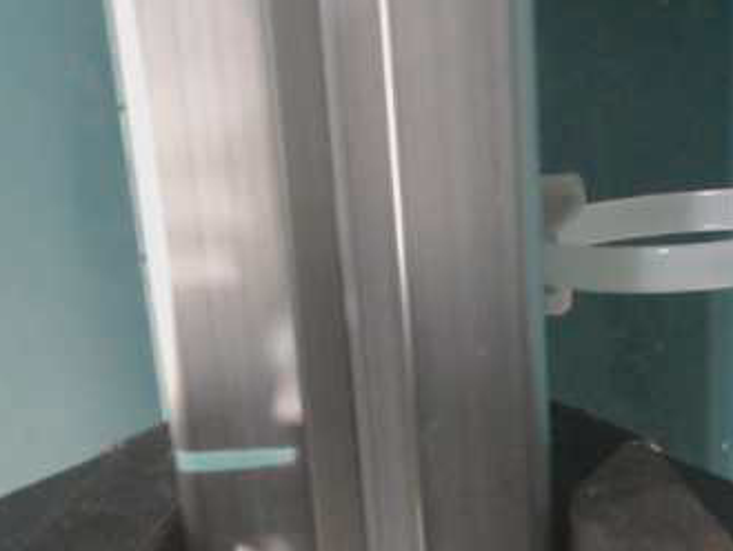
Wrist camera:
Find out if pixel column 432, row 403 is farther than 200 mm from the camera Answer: No
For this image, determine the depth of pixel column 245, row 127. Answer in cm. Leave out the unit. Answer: 11.4
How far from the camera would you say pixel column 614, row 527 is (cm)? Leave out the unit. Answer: 10.6
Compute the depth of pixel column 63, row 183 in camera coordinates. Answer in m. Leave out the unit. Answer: 0.180
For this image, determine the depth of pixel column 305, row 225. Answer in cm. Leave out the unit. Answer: 11.6
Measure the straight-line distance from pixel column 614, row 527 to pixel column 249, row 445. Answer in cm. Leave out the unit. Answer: 3.1
